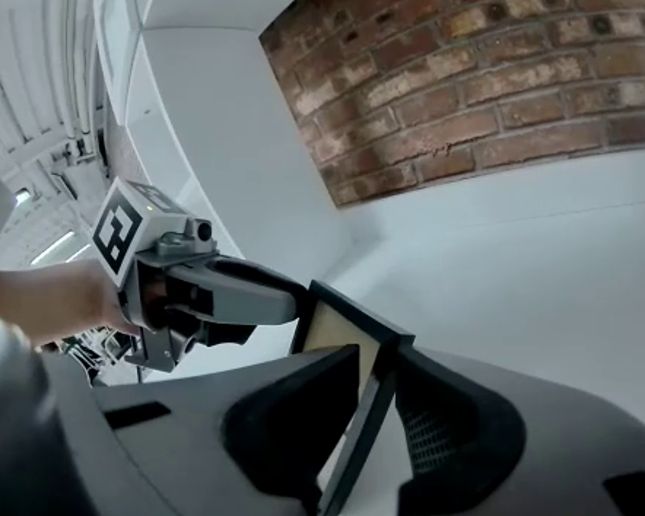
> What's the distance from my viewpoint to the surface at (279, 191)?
The photo places the surface at (279, 191) at a depth of 37.8 centimeters.
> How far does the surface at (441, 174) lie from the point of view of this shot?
Looking through the camera, the surface at (441, 174) is about 37.7 centimeters away.
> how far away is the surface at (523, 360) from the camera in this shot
From the look of it, the surface at (523, 360) is 12.8 centimeters from the camera.
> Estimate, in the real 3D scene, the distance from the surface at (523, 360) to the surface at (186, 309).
Going straight from the surface at (523, 360) to the surface at (186, 309) covers 27.8 centimeters.
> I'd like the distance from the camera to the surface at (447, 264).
In camera coordinates, the surface at (447, 264) has a depth of 27.8 centimeters.
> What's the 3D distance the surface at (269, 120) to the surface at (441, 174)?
The distance from the surface at (269, 120) to the surface at (441, 174) is 34.8 centimeters.
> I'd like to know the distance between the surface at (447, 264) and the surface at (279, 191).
The direct distance between the surface at (447, 264) and the surface at (279, 191) works out to 29.8 centimeters.
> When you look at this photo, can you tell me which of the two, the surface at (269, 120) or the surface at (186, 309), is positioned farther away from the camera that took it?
When the surface at (269, 120) and the surface at (186, 309) are compared by camera distance, the farther is the surface at (269, 120).
